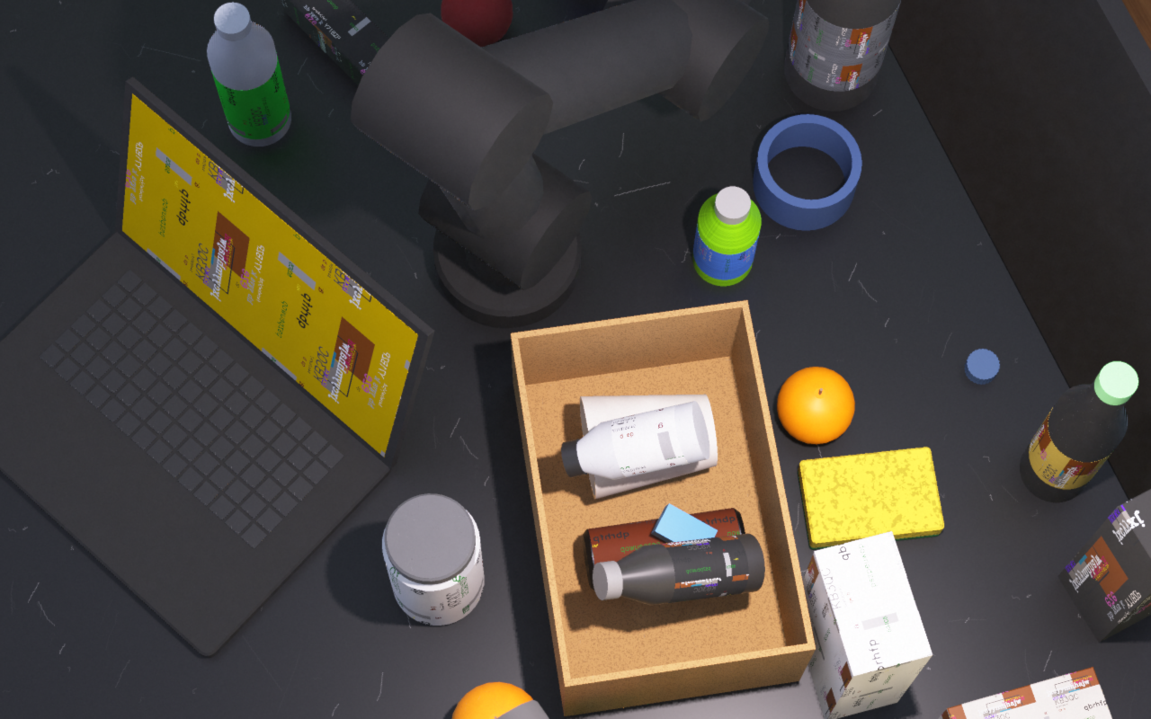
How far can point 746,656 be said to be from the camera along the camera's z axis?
170.9cm

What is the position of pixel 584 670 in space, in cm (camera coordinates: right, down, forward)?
(0.7, 26.2, 182.2)

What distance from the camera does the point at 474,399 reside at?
6.261 ft

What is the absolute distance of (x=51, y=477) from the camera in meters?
1.867

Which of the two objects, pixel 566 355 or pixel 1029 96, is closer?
pixel 566 355

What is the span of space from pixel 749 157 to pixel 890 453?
314mm

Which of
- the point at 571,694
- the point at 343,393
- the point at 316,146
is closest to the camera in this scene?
the point at 571,694

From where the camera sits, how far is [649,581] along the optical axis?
5.644 ft

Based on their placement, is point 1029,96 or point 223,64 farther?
point 1029,96

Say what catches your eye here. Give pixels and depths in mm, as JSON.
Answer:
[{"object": "box", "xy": [862, 626], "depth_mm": 1656}]

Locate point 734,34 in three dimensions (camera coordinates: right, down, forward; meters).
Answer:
(0.127, -0.261, 1.743)

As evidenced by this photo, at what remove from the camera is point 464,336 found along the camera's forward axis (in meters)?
1.929

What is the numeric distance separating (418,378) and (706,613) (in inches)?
12.62

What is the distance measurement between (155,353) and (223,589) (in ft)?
0.736

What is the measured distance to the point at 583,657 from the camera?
1826 mm

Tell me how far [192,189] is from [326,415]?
0.756 feet

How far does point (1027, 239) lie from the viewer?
2234mm

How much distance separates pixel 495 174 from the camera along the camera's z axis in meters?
1.570
